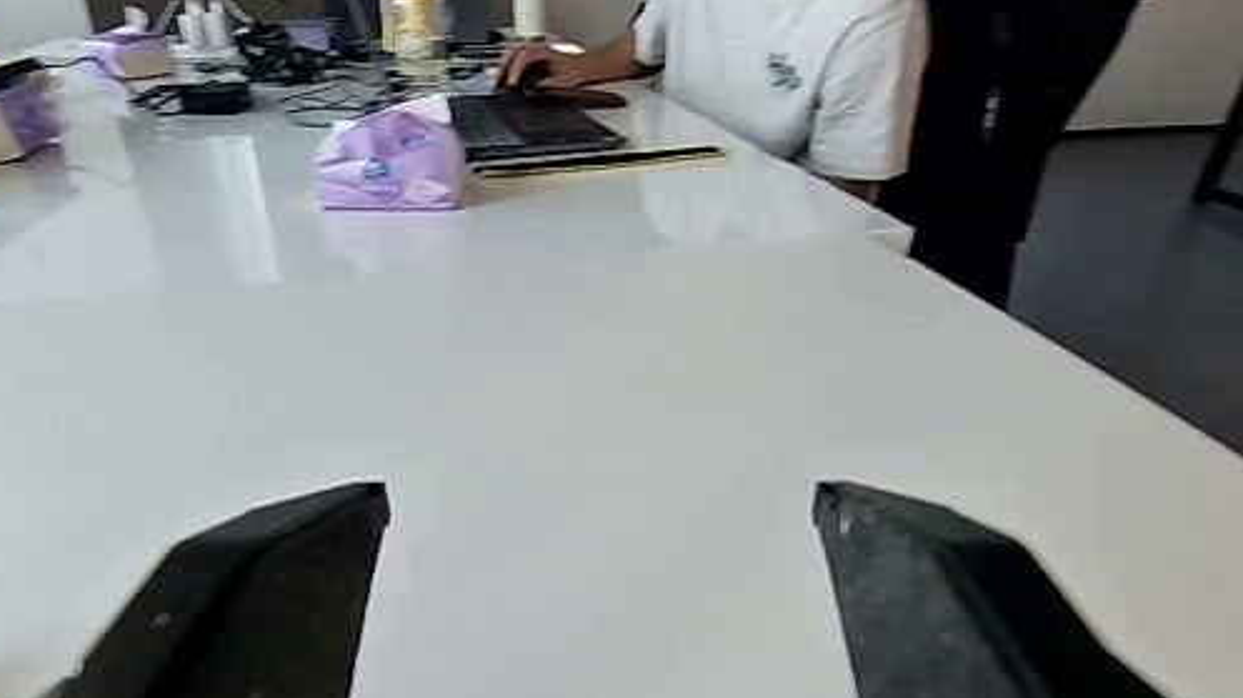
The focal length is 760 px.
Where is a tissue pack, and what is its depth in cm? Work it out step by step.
Pixel: (398, 156)
Opposite edges: (318, 157), (463, 157)
Size in the image = 463 - 318 = 145 px
True size ≈ 11.8 cm
Distance = focal length · true size / size in the image = 760 · 11.8 / 145 = 61.8 cm
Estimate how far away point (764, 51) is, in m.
0.924
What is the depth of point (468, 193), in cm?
70.6
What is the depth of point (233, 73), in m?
1.158
